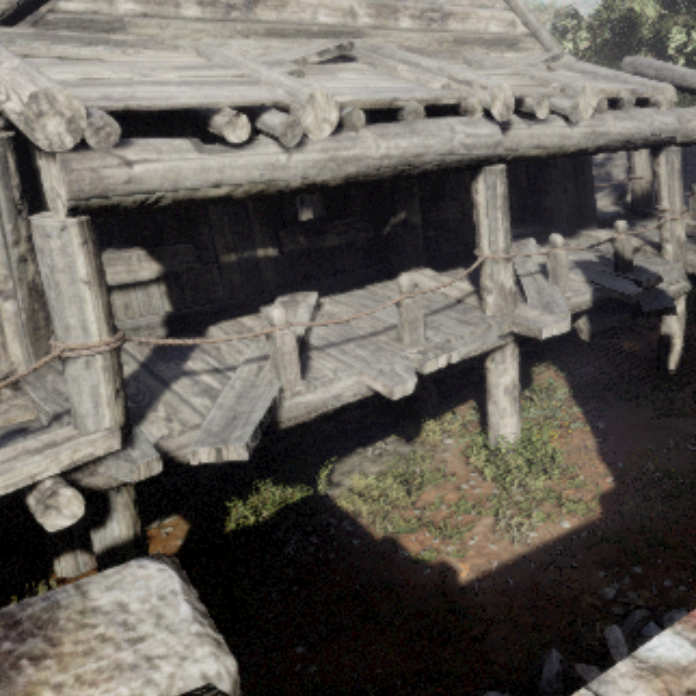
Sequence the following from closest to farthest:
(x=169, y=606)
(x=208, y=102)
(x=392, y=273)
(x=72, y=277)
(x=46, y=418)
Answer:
(x=169, y=606) → (x=72, y=277) → (x=208, y=102) → (x=46, y=418) → (x=392, y=273)

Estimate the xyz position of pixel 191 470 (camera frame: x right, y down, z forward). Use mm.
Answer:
(-1791, 1475, 8912)

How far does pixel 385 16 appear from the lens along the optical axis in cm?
945

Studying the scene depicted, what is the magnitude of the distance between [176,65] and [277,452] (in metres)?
4.83

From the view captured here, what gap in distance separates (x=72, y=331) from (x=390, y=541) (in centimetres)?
388

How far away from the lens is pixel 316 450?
9857 millimetres

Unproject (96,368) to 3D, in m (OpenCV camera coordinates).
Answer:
(-1.88, 0.15, 5.86)

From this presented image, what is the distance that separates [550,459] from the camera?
843 cm

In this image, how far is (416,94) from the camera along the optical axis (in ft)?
23.9

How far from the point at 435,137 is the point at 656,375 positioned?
6269 mm

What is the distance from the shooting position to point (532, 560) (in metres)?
7.11

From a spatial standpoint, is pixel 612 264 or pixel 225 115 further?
pixel 612 264

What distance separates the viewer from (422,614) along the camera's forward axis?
6622 millimetres

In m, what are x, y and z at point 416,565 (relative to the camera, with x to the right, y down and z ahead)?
(0.78, 2.31, 7.38)

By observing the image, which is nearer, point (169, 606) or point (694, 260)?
point (169, 606)

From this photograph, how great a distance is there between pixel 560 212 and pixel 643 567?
7048 millimetres

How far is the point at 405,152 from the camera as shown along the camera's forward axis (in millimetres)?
7045

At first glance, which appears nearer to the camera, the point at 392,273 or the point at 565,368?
the point at 392,273

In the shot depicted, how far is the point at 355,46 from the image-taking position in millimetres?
8918

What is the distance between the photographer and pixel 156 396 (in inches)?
270

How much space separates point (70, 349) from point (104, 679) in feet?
16.1

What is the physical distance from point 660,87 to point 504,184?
13.5ft

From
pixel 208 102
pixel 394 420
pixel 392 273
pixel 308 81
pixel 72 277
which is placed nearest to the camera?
pixel 72 277
